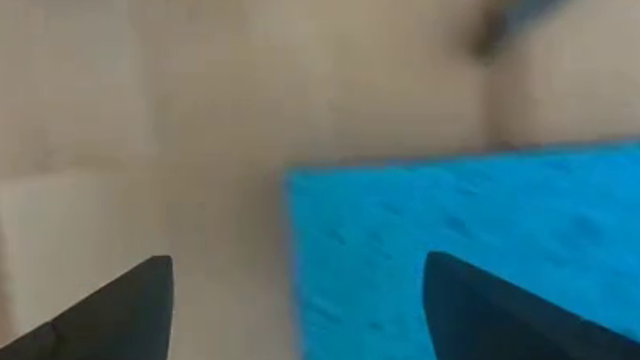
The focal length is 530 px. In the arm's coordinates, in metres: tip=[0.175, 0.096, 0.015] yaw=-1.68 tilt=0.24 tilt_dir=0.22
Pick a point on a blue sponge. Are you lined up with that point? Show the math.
Blue sponge: pixel (606, 223)
Spot straight below the gripper: (303, 255)
Error right in the picture ≈ 0.071 m
Error up in the picture ≈ 0.008 m
Picture right, in the arm's axes = (cos(yaw), sin(yaw)) = (cos(-1.68), sin(-1.68)) = (-0.109, -0.994)
Picture up, in the arm's axes = (-sin(yaw), cos(yaw)) = (0.994, -0.109)
Move = error right · picture right + error up · picture up = 0.071 · (-0.109, -0.994) + 0.008 · (0.994, -0.109) = (0.000, -0.071) m
New position = tip + move = (0.175, 0.096) + (0.000, -0.071) = (0.175, 0.025) m
Length of the move = √(0.000² + (-0.071)²) = 0.071 m
Lined up (within 0.02 m)? 0.071 ≥ 0.02, so no
